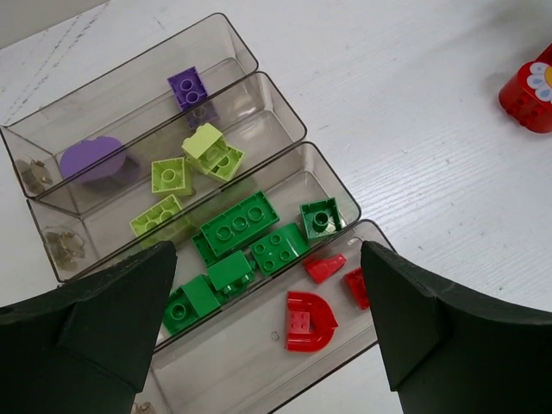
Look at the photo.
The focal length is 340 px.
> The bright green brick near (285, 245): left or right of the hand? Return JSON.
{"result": "right"}
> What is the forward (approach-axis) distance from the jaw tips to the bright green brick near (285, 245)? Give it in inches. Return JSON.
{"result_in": 3.0}
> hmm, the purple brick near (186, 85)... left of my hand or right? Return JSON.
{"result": "left"}
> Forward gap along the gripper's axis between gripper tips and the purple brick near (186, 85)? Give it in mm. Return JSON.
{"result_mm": 231}
